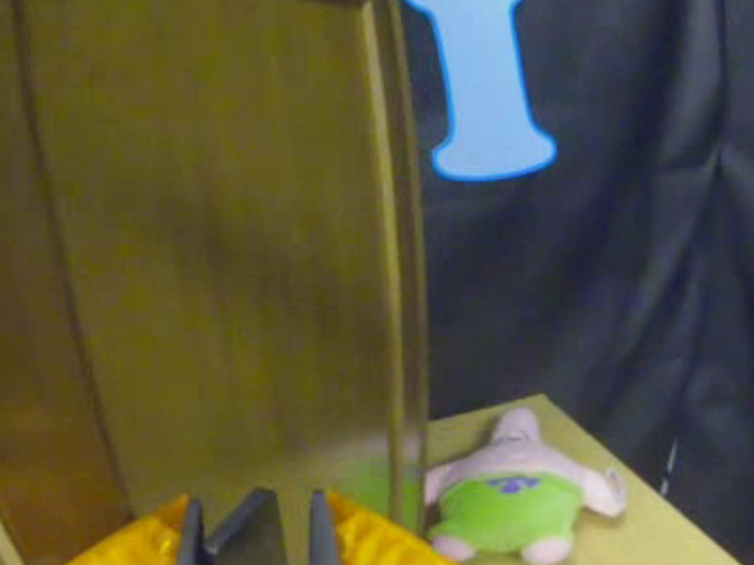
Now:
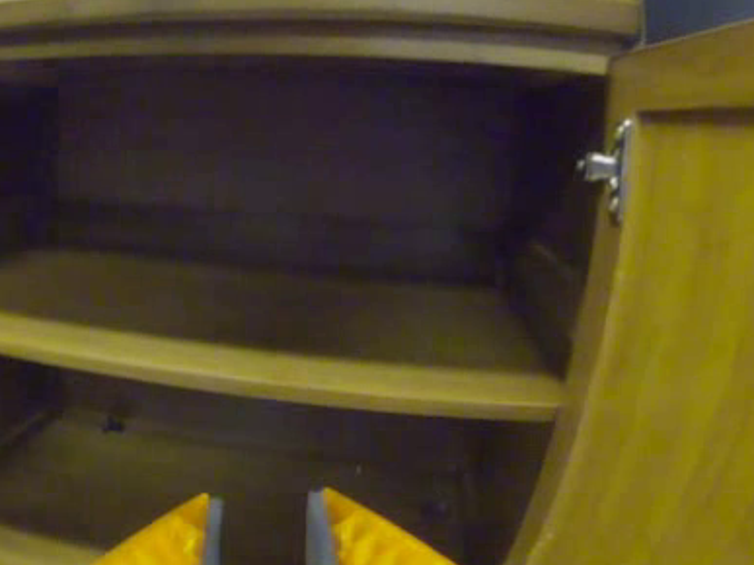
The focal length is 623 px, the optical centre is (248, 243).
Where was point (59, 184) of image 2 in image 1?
out of view
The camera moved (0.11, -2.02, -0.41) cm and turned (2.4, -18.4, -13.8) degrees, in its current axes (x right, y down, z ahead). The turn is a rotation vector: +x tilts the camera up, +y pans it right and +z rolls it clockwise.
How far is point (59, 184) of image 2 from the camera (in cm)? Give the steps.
Same point in image 1: out of view, so can't triangulate
Depth ≈ 68.1 cm
